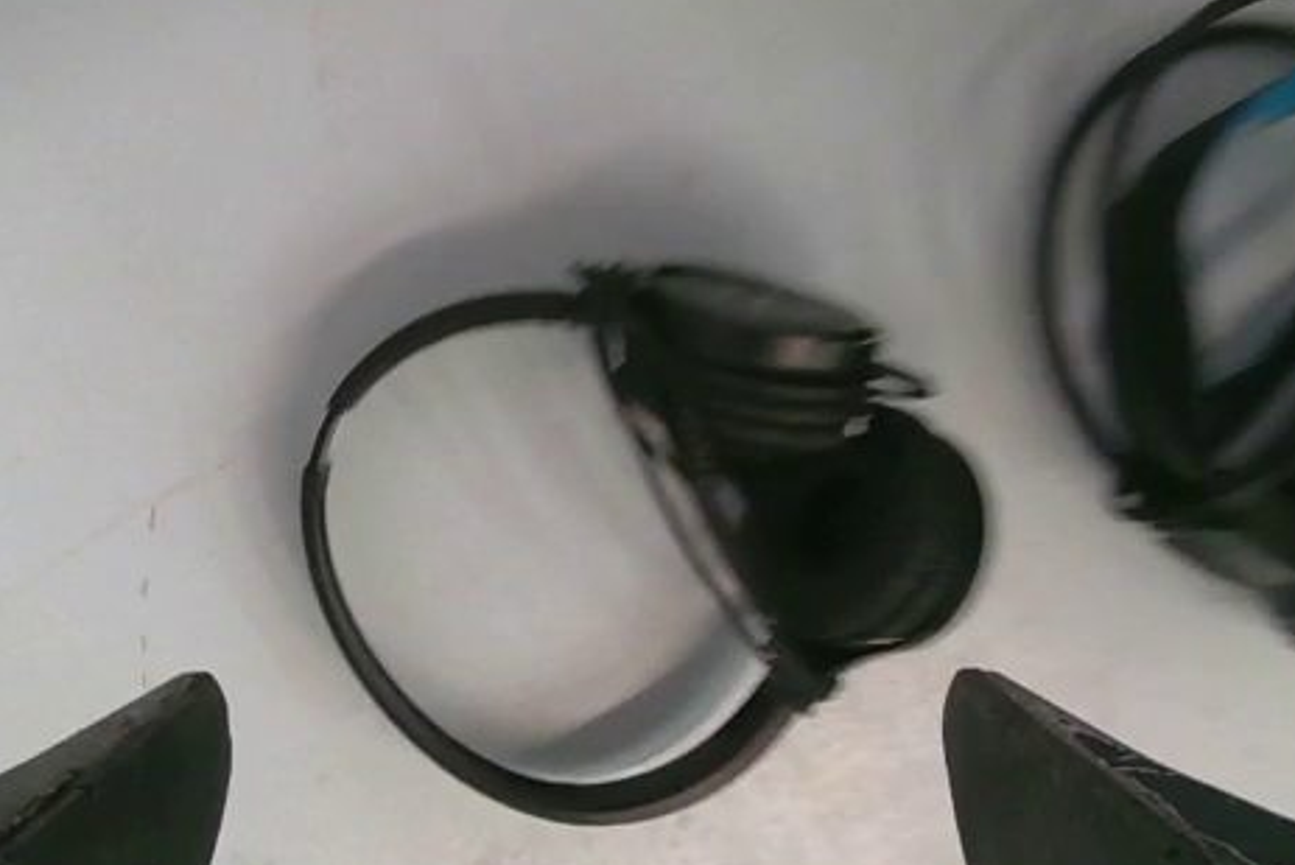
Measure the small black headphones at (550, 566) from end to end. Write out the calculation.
Real span ≈ 17.0 cm
Edge pixels: (373, 694), (877, 331)
Apparent span = √((877 - 373)² + (694 - 331)²) = 621 px
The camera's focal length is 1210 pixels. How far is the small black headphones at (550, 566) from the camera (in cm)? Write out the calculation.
Depth = focal length · real span / apparent span = 1210 · 17.0 / 621 = 33.1 cm
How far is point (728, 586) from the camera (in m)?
0.322
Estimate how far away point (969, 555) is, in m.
0.320
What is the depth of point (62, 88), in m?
0.313
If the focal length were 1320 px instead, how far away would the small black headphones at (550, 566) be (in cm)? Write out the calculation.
Depth = focal length · real span / apparent span = 1320 · 17.0 / 621 = 36.1 cm
